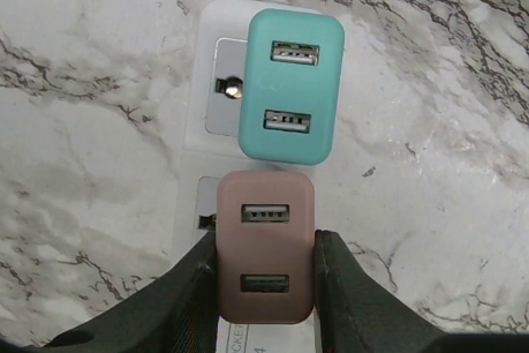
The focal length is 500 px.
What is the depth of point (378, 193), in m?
0.213
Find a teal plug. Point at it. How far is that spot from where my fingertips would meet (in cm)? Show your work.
Where the fingertips would meet: pixel (269, 242), depth ~ 14.9 cm
Teal plug: pixel (294, 59), depth ~ 13.0 cm
Ahead = object depth - fingertip depth = 13.0 - 14.9 = -1.9 cm
Right of the fingertips ~ 0.7 cm
Down from the fingertips ~ -5.0 cm
Straight-line distance = sqrt(ahead**2 + right**2 + down**2) = sqrt((-1.9)**2 + 0.7**2 + (-5.0)**2) = 5.4 cm
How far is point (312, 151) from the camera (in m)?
0.133
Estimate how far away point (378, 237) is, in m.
0.215
